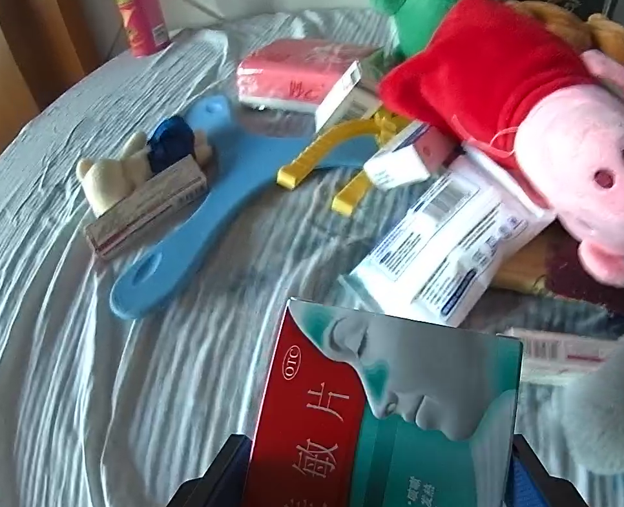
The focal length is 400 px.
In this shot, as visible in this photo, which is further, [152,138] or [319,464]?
[152,138]

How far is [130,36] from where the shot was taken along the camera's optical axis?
1.800 ft

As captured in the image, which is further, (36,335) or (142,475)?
(36,335)

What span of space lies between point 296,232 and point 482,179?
123mm

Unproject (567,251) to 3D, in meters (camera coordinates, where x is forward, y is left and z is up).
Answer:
(0.182, -0.134, 0.006)

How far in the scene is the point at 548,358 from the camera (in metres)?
0.16

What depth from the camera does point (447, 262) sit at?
0.20 meters

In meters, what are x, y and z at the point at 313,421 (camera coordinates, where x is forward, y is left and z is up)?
(0.096, 0.000, -0.043)

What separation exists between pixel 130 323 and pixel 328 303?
13.2cm

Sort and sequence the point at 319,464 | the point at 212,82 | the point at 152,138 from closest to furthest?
the point at 319,464
the point at 152,138
the point at 212,82

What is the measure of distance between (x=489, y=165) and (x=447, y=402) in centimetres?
16.7

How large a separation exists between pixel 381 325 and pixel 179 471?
150 millimetres

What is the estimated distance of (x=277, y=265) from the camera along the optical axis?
0.25m

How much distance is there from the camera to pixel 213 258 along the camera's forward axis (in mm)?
265

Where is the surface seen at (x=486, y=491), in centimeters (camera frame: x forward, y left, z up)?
(8.0, -4.3, -5.9)

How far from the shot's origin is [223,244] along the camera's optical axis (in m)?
0.27

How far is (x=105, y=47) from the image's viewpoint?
0.68 m

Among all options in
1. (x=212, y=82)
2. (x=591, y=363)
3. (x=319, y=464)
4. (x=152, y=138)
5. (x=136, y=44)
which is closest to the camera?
(x=319, y=464)

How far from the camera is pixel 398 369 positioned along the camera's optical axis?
0.10 meters

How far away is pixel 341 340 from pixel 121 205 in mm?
247

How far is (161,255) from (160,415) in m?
0.11

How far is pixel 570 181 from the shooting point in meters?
0.15

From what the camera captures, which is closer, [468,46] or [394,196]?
[468,46]
